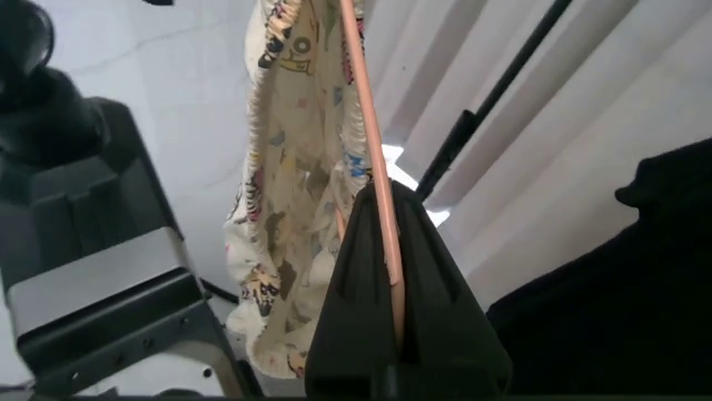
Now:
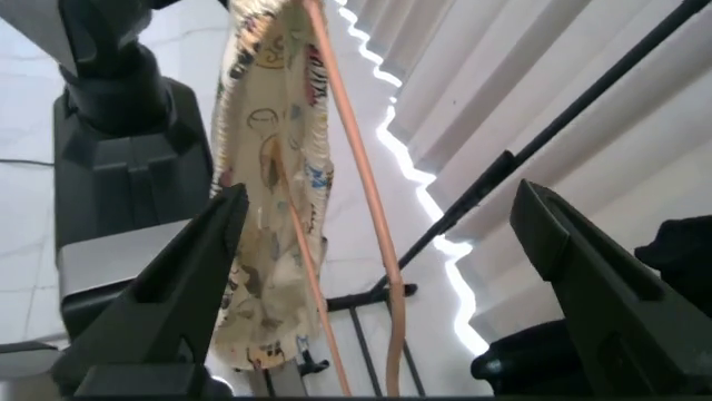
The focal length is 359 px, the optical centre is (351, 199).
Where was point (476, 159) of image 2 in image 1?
[440, 125]
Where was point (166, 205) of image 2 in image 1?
[113, 227]
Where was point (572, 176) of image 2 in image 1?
[531, 127]
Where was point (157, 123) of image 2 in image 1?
[91, 146]
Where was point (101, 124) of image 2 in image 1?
[29, 157]
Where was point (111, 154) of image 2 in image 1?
[47, 185]
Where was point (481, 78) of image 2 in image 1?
[431, 44]
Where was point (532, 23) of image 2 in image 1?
out of view
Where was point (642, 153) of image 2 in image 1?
[591, 93]
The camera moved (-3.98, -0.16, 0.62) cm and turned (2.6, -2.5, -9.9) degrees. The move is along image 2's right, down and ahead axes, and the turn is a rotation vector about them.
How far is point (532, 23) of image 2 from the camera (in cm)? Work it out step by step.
Match in image 1: out of view, so can't triangulate
Depth by eye ≈ 110.1 cm
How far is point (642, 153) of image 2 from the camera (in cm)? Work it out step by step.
Match in image 1: (591, 93)
Lens distortion: too large to triangulate
Depth by eye ≈ 86.4 cm
